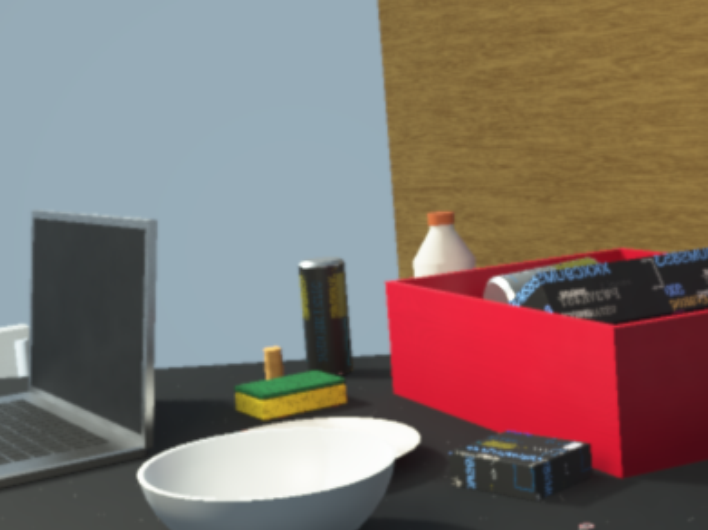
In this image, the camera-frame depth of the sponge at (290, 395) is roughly 1.35 m.
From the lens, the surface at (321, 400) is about 1.36 m away.
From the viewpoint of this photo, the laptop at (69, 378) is 1.39 m away.
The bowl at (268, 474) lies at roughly 1.02 m from the camera.
